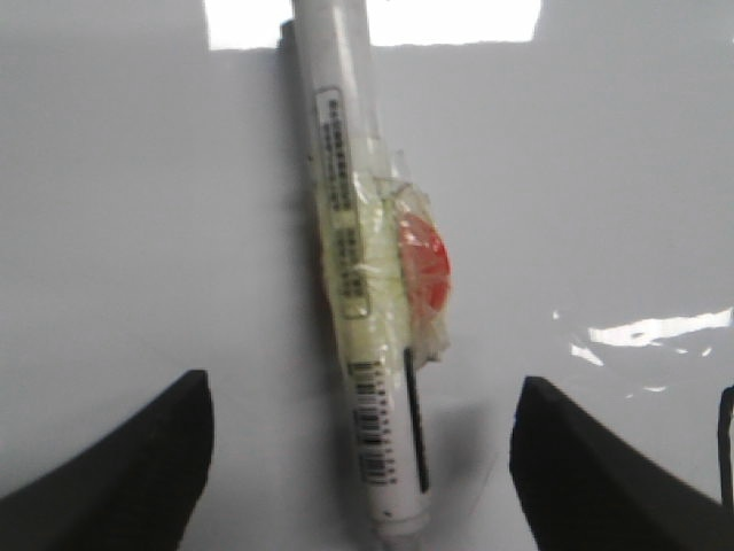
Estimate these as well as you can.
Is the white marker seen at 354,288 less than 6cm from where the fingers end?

Yep

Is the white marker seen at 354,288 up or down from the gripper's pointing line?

Up

